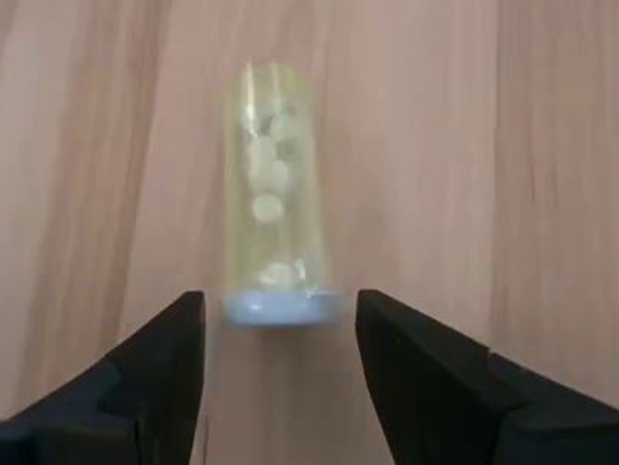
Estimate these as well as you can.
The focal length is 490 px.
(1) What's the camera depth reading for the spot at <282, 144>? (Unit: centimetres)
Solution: ~12.9cm
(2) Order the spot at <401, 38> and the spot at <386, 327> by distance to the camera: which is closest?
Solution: the spot at <386, 327>
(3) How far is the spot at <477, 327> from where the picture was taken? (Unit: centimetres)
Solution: ~13.2cm
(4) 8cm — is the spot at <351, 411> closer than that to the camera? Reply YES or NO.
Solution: NO
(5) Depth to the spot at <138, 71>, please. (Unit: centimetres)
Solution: ~13.8cm
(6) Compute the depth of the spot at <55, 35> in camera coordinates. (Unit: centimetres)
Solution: ~13.8cm
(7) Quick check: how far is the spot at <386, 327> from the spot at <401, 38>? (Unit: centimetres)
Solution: ~9.1cm
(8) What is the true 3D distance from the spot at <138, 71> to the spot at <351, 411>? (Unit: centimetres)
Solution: ~10.9cm
